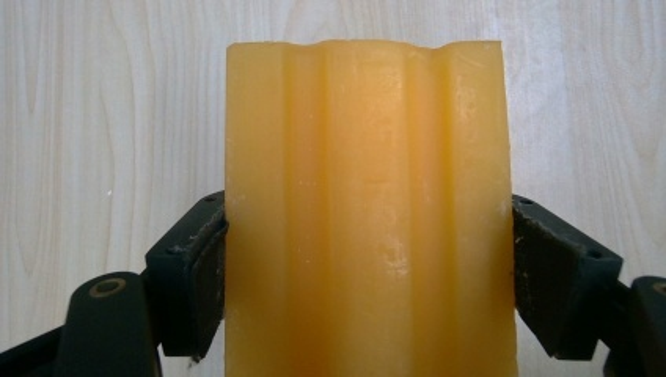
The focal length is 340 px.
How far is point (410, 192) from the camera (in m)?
0.078
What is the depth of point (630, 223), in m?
0.172
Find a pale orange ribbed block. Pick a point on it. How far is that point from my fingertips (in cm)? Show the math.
Where the fingertips would meet: at (362, 211), depth ≈ 11.4 cm
Pale orange ribbed block: at (368, 184), depth ≈ 7.7 cm
Ahead = object depth - fingertip depth = 7.7 - 11.4 = -3.7 cm
Right of the fingertips ≈ -0.2 cm
Down from the fingertips ≈ -0.8 cm
Distance = √(ahead² + right² + down²) = √((-3.7)² + (-0.2)² + (-0.8)²) = 3.8 cm
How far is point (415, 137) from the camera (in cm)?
7.9
